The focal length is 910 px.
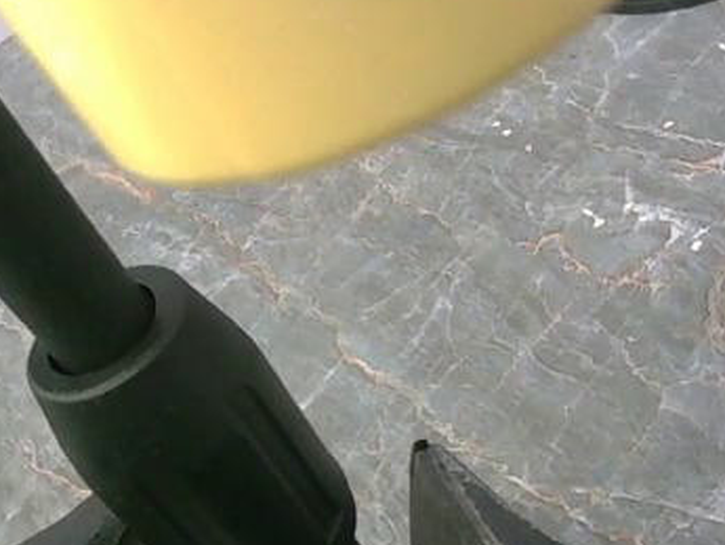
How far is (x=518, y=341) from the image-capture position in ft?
0.88

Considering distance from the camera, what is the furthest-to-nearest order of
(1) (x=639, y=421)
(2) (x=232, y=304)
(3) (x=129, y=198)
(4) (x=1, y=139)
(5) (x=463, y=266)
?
1. (3) (x=129, y=198)
2. (2) (x=232, y=304)
3. (5) (x=463, y=266)
4. (1) (x=639, y=421)
5. (4) (x=1, y=139)

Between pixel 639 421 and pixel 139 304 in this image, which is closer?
pixel 139 304

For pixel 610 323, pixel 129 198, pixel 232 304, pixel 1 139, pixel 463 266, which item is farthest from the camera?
pixel 129 198

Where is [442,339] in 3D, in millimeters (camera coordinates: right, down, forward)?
(24, 21, 278)

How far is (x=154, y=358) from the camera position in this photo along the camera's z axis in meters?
0.09

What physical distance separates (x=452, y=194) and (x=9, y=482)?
19.0cm

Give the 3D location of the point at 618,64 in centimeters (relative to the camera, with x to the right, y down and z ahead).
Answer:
(8.8, -7.1, 32.9)

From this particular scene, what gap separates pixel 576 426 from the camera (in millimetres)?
240

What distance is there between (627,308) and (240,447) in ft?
0.61

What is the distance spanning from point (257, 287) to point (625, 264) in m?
0.13

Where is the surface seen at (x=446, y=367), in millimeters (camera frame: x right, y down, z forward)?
(24, 29, 271)

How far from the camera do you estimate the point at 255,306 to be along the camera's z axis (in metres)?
0.33

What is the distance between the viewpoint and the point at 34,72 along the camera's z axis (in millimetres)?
559

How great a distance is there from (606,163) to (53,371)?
240 mm

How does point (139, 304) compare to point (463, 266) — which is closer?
point (139, 304)

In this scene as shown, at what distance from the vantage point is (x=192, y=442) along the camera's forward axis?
0.09 meters

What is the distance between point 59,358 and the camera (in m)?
0.09

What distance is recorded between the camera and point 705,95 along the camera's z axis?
0.30 metres

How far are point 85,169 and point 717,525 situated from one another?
1.120 feet

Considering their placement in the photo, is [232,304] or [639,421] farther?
[232,304]

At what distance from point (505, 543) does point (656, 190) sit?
206 mm

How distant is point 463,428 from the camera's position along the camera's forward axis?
25.4cm
